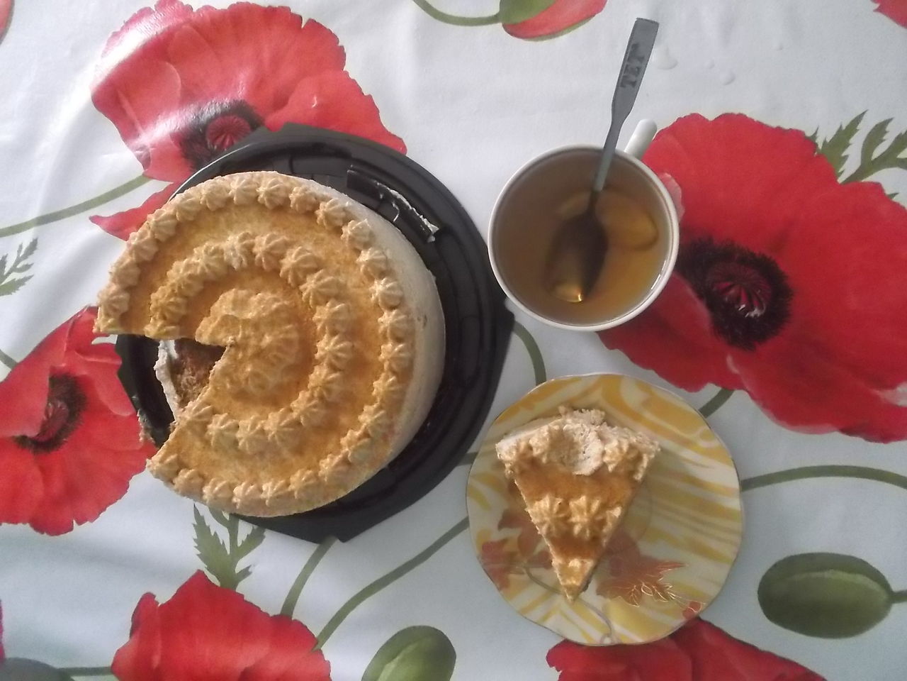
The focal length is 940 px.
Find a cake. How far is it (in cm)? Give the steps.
Position in the image: (278, 340)
Edge pixels: (207, 182), (346, 493)
Size in the image = √((346 − 207)² + (493 − 182)²) = 341 px
True size ≈ 17.3 cm
Depth = focal length × true size / size in the image = 940 × 17.3 / 341 = 47.7 cm
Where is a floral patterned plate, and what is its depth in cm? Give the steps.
Position in the image: (646, 540)
Edge pixels: (480, 557), (738, 486)
Size in the image = √((738 − 480)² + (557 − 486)²) = 268 px
True size ≈ 14.6 cm
Depth = focal length × true size / size in the image = 940 × 14.6 / 268 = 51.2 cm
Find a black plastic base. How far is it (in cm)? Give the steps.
Position in the image: (454, 291)
Edge pixels: (356, 139), (400, 509)
Size in the image = √((400 − 356)² + (509 − 139)²) = 373 px
True size ≈ 20.9 cm
Depth = focal length × true size / size in the image = 940 × 20.9 / 373 = 52.7 cm
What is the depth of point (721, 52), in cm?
52.9
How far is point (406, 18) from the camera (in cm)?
55.6
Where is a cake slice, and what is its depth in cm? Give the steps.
Position in the image: (576, 485)
Edge pixels: (576, 412), (576, 596)
Size in the image = 596 − 412 = 184 px
True size ≈ 9.5 cm
Depth = focal length × true size / size in the image = 940 × 9.5 / 184 = 48.5 cm
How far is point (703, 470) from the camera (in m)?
0.50
